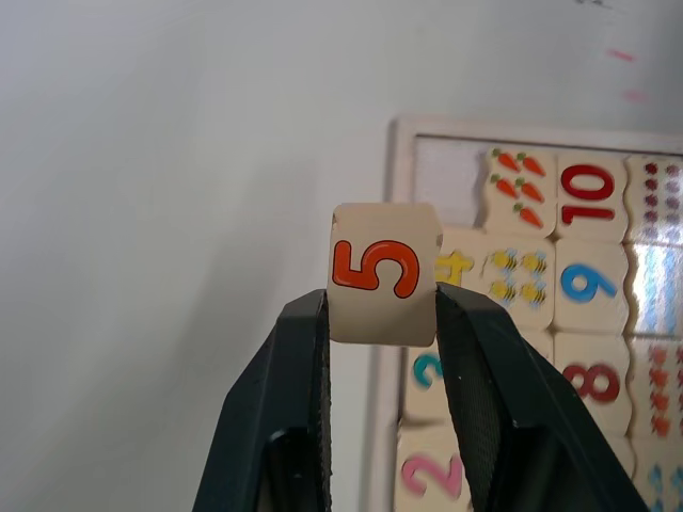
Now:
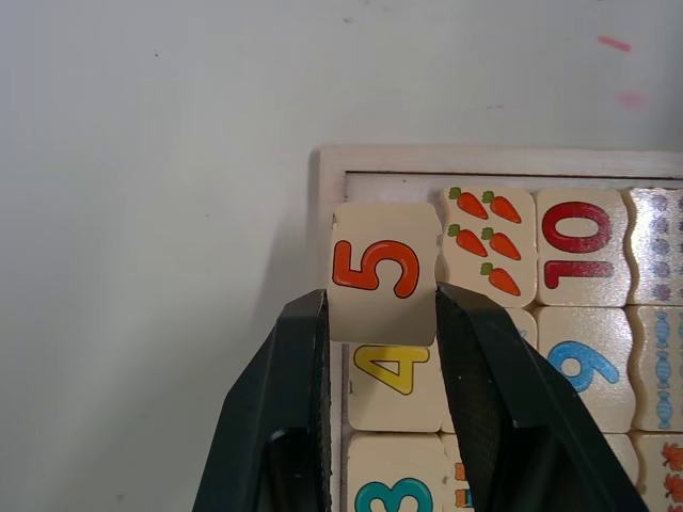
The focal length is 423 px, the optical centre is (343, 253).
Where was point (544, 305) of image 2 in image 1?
[561, 237]
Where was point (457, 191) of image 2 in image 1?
[498, 151]
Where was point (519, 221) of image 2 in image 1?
[543, 175]
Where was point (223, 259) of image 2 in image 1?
[324, 191]
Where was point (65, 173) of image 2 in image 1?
[213, 125]
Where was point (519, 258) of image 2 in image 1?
[543, 201]
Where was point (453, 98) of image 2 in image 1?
[497, 88]
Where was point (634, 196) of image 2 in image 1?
[631, 163]
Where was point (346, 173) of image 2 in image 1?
[416, 137]
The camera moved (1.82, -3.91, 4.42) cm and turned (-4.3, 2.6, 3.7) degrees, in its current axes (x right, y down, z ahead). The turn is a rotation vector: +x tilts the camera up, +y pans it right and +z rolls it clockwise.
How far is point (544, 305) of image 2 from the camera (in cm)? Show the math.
Same point in image 1: (561, 237)
Lens distortion: small
Without the rotation = (561, 237) rotated by (4.3, -2.6, -3.7) degrees = (536, 193)
Parallax in y = 193 - 305 = -112 px
Pixels from centre = 193 - 253 = -60 px
Depth = (focal length * move down - pixels from centre * move ahead) / parallax = (423 * (-3.91) - (-60) * 4.42) / (-112) = (-1653.93 - (-265.2)) / (-112) = -1388.73 / (-112) = 12.4 cm
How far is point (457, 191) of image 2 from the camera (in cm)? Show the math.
Same point in image 1: (498, 151)
Lens distortion: small
Without the rotation = (498, 151) rotated by (4.3, -2.6, -3.7) degrees = (472, 109)
Parallax in y = 109 - 191 = -82 px
Pixels from centre = 109 - 253 = -144 px
Depth = (focal length * move down - pixels from centre * move ahead) / parallax = (423 * (-3.91) - (-144) * 4.42) / (-82) = (-1653.93 - (-636.48)) / (-82) = -1017.45 / (-82) = 12.4 cm
